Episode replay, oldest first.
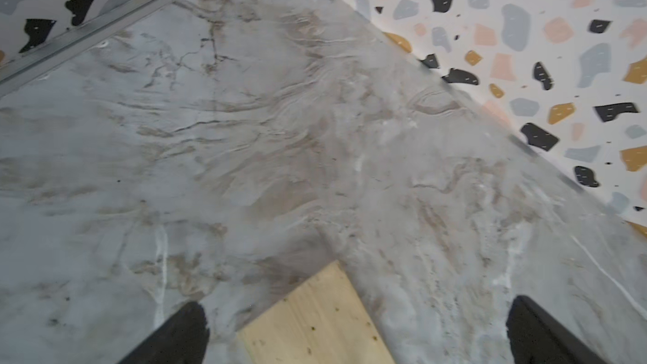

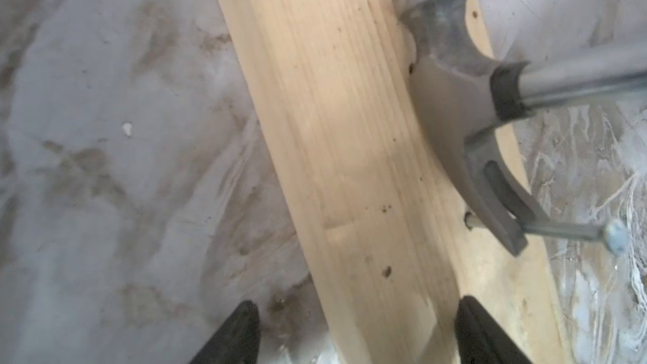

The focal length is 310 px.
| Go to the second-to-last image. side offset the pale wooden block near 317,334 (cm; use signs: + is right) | -2.7 |
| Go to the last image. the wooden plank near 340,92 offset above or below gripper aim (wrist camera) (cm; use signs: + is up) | +6.0 |
